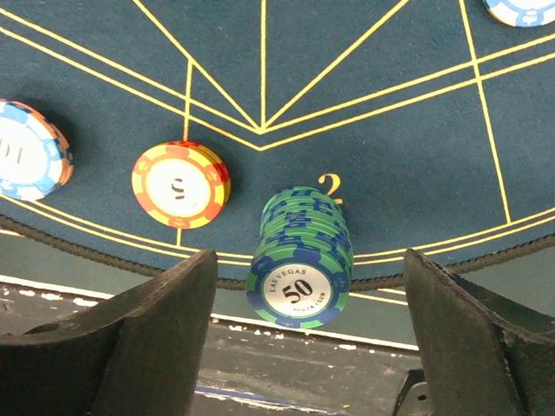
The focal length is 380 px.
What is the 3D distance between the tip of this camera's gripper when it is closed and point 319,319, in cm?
1.7

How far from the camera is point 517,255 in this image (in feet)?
0.603

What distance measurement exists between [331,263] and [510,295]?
0.132 meters

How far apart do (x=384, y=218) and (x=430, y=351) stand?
0.082 metres

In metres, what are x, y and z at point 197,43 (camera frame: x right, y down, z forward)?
(-0.032, -0.066, 0.155)

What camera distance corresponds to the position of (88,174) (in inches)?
7.45

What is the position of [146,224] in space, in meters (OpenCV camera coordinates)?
(-0.066, 0.009, 0.199)

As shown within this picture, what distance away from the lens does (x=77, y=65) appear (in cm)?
16.5

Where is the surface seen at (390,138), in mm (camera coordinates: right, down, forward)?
(50, -31, 163)

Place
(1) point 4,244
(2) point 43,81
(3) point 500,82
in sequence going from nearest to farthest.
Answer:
(3) point 500,82, (2) point 43,81, (1) point 4,244

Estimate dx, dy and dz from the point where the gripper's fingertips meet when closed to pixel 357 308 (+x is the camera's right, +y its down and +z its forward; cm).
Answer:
(3.5, 3.1, 7.0)

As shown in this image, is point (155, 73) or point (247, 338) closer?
point (155, 73)

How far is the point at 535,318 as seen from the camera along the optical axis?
76 mm

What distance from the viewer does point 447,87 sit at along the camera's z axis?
0.150 meters

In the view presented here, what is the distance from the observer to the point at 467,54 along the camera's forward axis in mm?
143

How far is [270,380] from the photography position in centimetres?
25.4

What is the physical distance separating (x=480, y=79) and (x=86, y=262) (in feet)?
0.723

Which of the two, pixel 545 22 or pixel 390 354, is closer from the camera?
pixel 545 22

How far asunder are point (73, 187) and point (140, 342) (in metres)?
0.132

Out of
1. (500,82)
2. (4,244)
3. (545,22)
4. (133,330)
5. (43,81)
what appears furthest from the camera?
(4,244)

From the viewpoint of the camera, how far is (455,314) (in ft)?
0.297

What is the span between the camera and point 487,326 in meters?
0.073

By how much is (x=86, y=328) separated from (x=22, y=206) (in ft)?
0.516

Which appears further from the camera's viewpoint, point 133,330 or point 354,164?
point 354,164

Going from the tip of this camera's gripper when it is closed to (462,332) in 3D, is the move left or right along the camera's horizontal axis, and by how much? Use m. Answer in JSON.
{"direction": "right", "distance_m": 0.032}

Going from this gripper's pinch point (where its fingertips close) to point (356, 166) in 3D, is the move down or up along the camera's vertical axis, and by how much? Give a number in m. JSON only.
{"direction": "up", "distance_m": 0.047}

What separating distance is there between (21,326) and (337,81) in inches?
9.65
